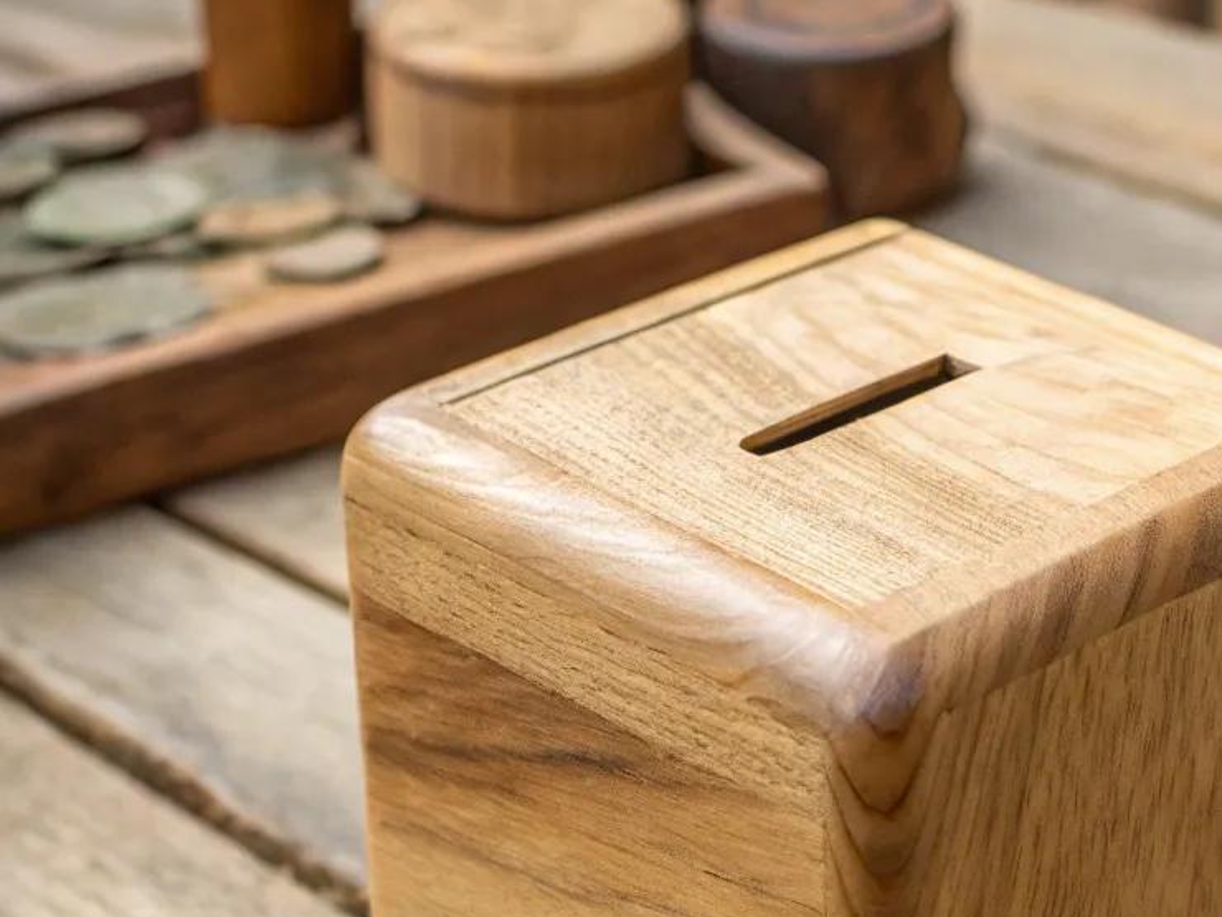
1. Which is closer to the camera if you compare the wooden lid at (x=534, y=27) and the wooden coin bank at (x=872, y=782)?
The wooden coin bank
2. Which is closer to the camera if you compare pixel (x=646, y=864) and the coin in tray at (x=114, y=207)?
Pixel (x=646, y=864)
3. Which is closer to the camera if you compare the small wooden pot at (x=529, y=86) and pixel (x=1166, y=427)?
Pixel (x=1166, y=427)
